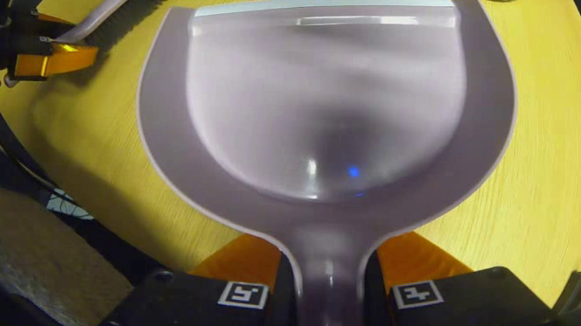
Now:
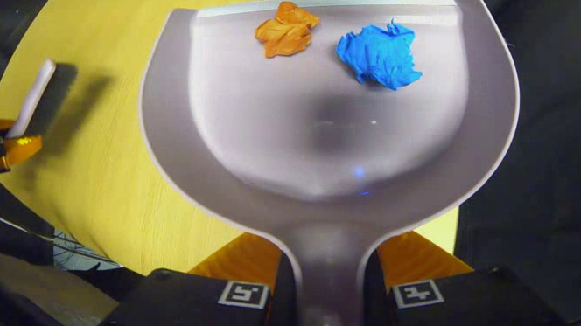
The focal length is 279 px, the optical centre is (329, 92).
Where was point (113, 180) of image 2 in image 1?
hidden
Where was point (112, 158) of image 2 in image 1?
hidden
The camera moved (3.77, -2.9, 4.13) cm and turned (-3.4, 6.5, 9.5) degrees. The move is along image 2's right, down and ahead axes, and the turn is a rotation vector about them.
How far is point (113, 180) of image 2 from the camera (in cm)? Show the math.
Same point in image 1: hidden, so can't triangulate
Depth ≈ 31.2 cm
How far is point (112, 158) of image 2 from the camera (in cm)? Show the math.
Same point in image 1: hidden, so can't triangulate
Depth ≈ 32.4 cm
